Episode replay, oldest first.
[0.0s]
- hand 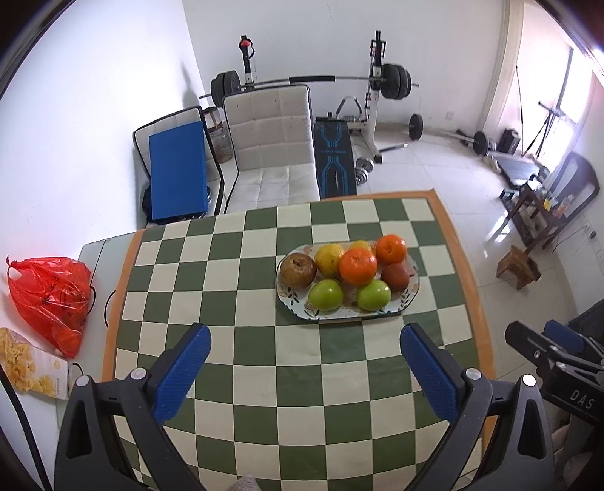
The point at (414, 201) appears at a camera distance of 546 millimeters.
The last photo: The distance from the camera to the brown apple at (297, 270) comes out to 392 millimeters.
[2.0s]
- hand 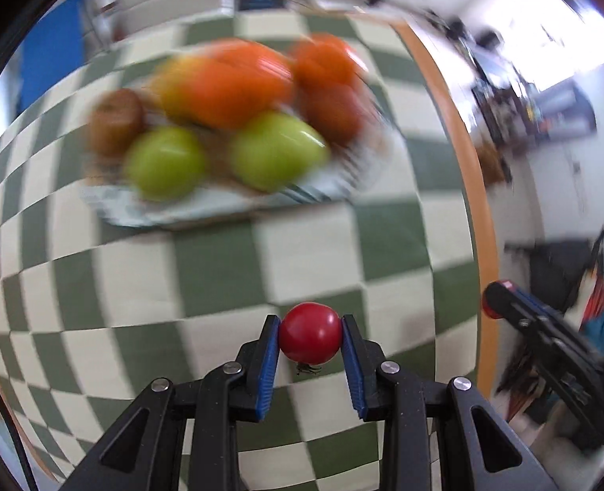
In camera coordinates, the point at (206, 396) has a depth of 59 millimeters.
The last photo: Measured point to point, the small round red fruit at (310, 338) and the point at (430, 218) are 203 millimeters apart.
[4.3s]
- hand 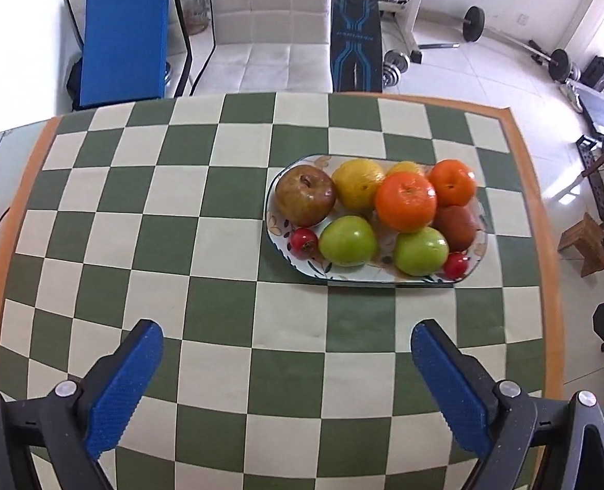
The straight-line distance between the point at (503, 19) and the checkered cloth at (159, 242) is 2680 millimeters.
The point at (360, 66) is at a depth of 1273 millimeters.
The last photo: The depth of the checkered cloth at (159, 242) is 360 millimeters.
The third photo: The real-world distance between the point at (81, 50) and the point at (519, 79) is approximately 2496 millimeters.
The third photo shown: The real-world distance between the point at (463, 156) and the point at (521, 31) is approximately 2444 millimeters.
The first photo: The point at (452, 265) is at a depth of 448 millimeters.
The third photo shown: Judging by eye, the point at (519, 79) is 1588 millimeters from the camera.
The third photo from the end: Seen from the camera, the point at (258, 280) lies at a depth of 458 millimeters.
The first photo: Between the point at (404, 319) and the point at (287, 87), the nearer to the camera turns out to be the point at (404, 319).
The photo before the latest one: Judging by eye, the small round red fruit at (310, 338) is 104 millimeters from the camera.
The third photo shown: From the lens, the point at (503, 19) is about 1565 millimeters away.
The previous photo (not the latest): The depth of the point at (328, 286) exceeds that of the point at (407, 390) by 151 millimeters.
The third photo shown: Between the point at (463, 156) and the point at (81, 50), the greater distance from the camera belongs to the point at (81, 50).
